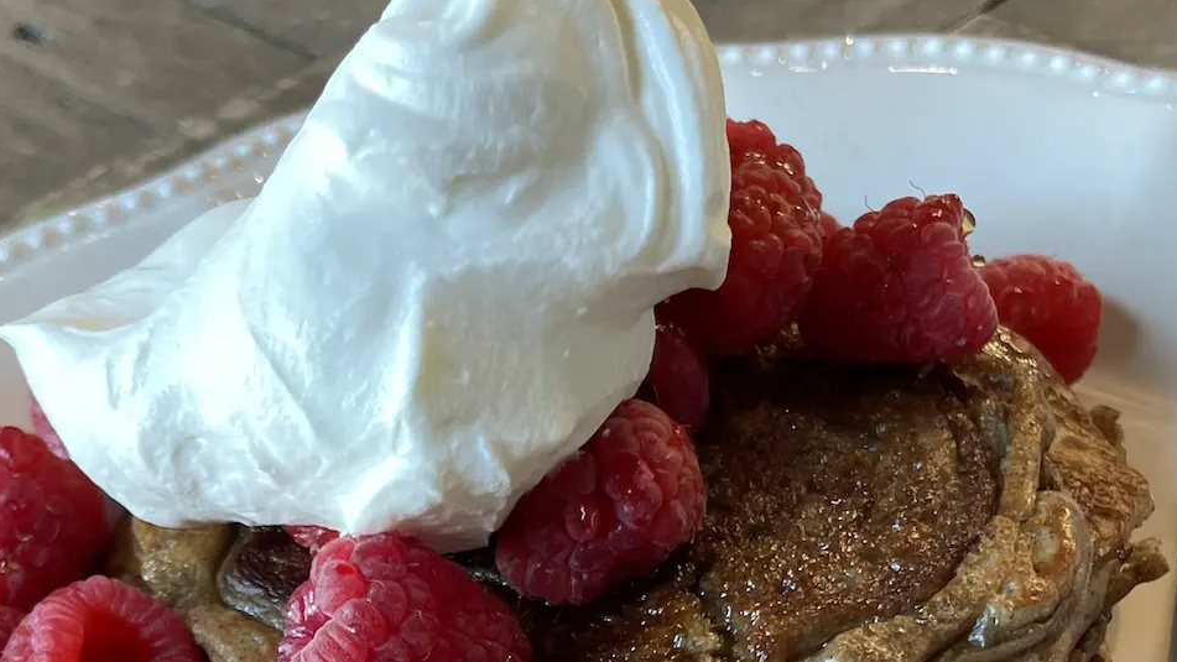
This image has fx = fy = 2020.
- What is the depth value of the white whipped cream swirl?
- 163 millimetres
